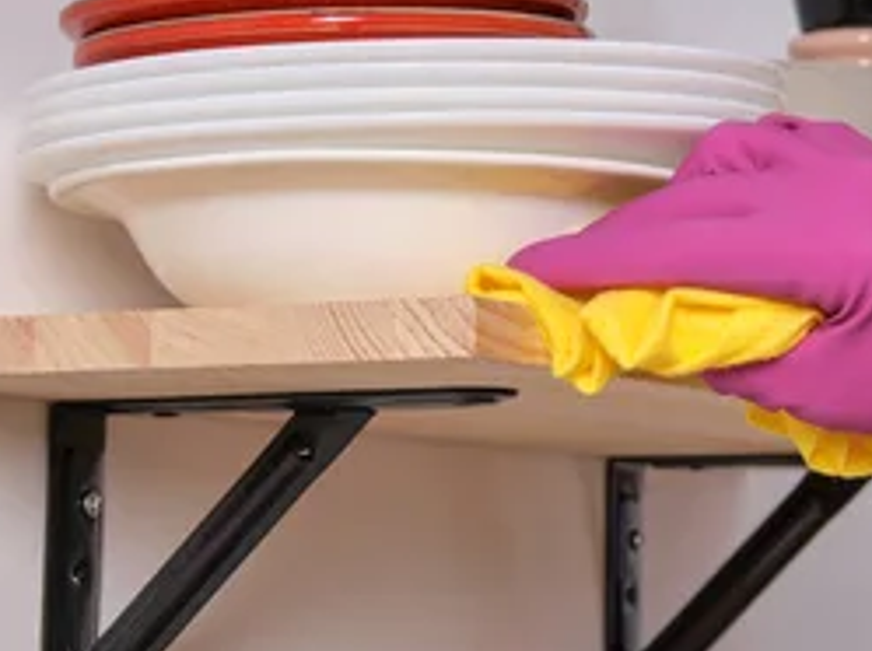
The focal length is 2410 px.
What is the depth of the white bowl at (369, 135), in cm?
75.3
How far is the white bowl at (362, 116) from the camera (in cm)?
74.5
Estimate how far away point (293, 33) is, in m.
0.767
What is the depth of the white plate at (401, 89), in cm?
74.9
